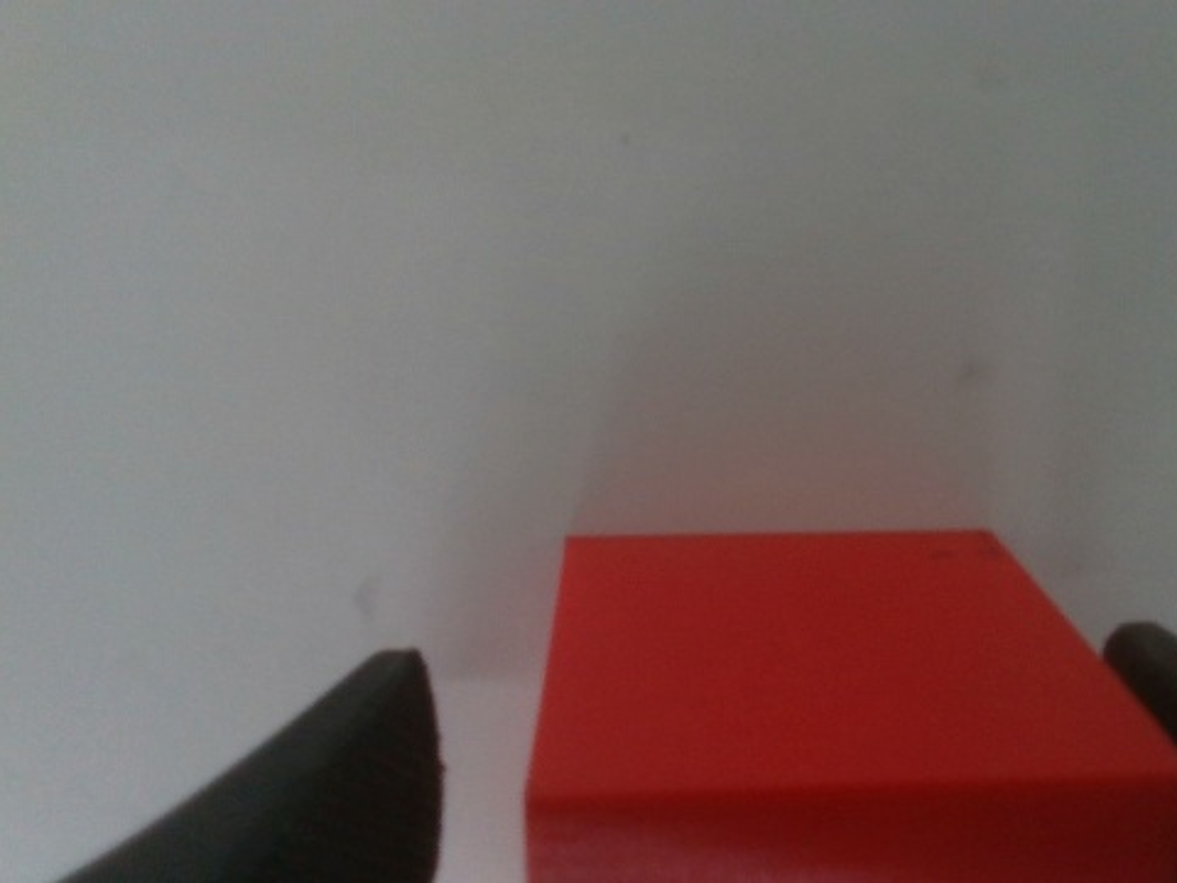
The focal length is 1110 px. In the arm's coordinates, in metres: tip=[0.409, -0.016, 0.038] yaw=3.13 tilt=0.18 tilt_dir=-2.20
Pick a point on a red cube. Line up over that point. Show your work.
Red cube: pixel (847, 700)
Going straight down, the gripper lands at: (765, 633)
Gap right in the picture ≈ 0.003 m
Gap up in the picture ≈ 0.011 m (measured in the arm's xy plane; from this camera angle, the point appears below the landing spot)
Picture right, in the arm's axes = (cos(yaw), sin(yaw)) = (cos(3.13), sin(3.13)) = (-1.000, 0.012)
Picture up, in the arm's axes = (-sin(yaw), cos(yaw)) = (-0.012, -1.000)
Move = gap right × picture right + gap up × picture up = 0.003 × (-1.000, 0.012) + 0.011 × (-0.012, -1.000) = (-0.003, -0.011) m
Target = tip + move = (0.409, -0.016) + (-0.003, -0.011) = (0.406, -0.027) m
Length of the move = √((-0.003)² + (-0.011)²) = 0.011 m
Lined up already (within 0.02 m)? 0.011 < 0.02, so yes
